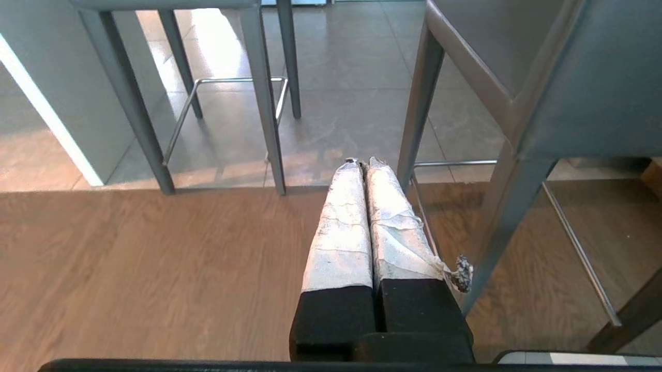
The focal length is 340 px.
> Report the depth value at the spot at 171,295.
~79.0cm
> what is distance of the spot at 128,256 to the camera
~86.4cm
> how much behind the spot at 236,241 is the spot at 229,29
~106.6cm
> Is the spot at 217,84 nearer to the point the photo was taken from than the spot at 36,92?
No
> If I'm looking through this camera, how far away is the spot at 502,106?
~34.8cm
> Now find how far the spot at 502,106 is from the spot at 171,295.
~78.9cm
